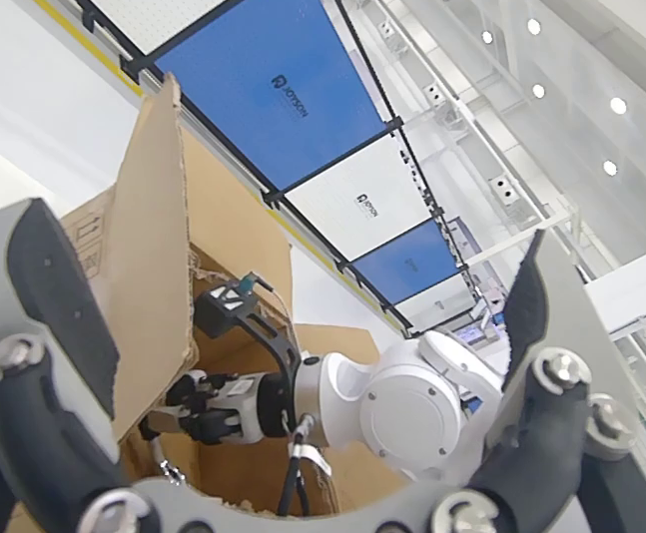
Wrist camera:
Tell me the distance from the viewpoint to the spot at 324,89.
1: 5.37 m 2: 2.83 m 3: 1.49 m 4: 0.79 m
2
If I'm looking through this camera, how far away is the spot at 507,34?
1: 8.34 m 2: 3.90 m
1
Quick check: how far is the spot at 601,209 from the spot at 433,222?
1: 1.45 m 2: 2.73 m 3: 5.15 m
3
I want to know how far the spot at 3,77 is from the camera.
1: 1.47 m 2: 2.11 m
1
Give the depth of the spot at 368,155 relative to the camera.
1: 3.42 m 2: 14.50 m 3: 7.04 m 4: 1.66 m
1
